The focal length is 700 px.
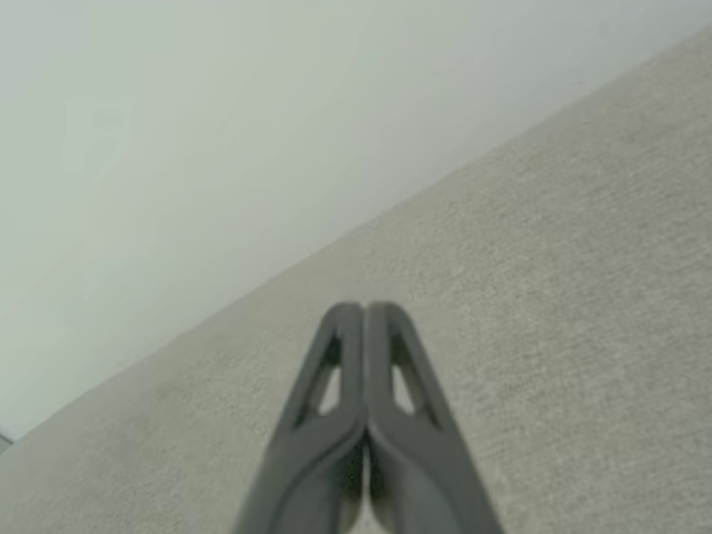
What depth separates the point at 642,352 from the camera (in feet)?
0.832

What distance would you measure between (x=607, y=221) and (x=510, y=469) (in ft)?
0.426

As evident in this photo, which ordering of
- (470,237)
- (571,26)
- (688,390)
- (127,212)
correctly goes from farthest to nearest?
(127,212)
(571,26)
(470,237)
(688,390)

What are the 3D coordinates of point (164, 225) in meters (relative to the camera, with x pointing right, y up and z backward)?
(-0.202, 0.044, -0.740)

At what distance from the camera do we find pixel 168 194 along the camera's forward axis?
2.352 ft

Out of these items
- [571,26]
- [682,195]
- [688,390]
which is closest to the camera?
[688,390]

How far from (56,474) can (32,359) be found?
40.9 cm

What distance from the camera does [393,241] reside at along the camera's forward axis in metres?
0.455

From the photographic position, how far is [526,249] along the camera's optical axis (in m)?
0.345

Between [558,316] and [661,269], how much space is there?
0.146ft

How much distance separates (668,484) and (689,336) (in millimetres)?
57

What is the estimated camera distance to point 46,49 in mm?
634

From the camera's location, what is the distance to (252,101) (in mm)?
644

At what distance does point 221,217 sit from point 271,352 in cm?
31.3

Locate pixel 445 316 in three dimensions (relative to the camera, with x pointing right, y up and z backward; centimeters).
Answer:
(4.5, -2.5, -34.8)

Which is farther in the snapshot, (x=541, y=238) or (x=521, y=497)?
(x=541, y=238)

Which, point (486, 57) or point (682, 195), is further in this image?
point (486, 57)

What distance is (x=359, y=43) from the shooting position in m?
0.599

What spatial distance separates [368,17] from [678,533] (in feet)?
1.590

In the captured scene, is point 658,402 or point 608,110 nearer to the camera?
point 658,402

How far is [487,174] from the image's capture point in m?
0.449

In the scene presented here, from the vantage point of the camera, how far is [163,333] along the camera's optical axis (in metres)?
0.845

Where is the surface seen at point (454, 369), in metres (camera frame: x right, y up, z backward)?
(0.045, -0.046, -0.313)
